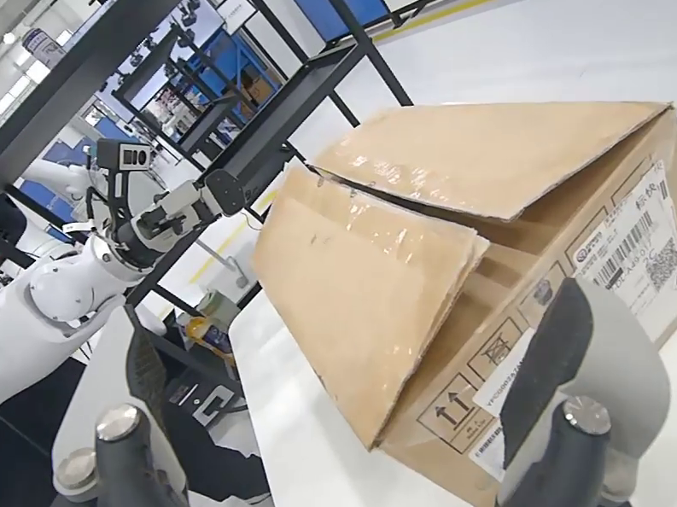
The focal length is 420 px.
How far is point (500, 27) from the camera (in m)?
2.258
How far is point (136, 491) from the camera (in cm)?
6.6
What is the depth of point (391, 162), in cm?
34.8
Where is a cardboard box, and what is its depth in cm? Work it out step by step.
Pixel: (414, 265)
Edges: (330, 396), (630, 102)
Size in pixels = √((630 − 330)² + (396 − 102)²) = 420 px
Real size ≈ 24.3 cm
Depth = focal length × real size ÷ size in pixels = 420 × 24.3 ÷ 420 = 24.3 cm
